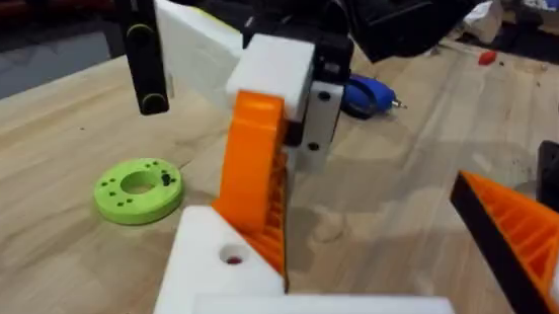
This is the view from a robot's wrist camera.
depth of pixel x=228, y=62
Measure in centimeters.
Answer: About 24.1 centimeters from the camera.
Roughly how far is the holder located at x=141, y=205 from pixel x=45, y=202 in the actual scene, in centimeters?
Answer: Somewhere around 11.1 centimeters.
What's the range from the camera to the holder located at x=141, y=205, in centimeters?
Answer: 36.9 centimeters, roughly.
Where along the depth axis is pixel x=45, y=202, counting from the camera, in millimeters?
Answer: It's roughly 389 millimeters from the lens.
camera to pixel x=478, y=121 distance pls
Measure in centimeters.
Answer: It's 58.9 centimeters away.
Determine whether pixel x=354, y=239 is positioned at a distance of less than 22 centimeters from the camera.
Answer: No.
